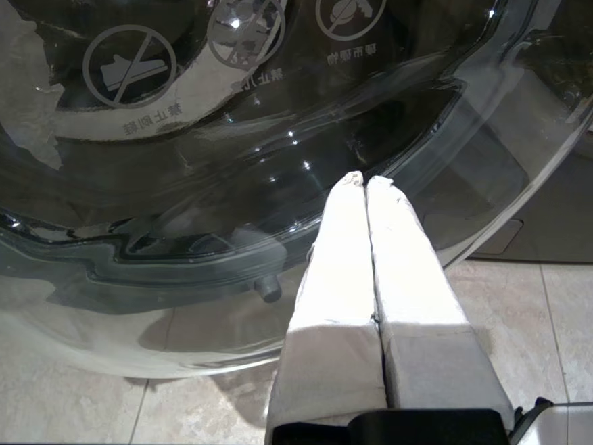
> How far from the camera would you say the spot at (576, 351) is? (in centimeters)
About 71.2 cm.
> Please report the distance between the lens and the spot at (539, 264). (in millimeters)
About 806 mm.
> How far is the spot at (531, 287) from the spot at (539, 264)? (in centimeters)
About 5.5 cm.
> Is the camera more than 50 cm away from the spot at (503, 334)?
Yes.
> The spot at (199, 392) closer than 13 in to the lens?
No.
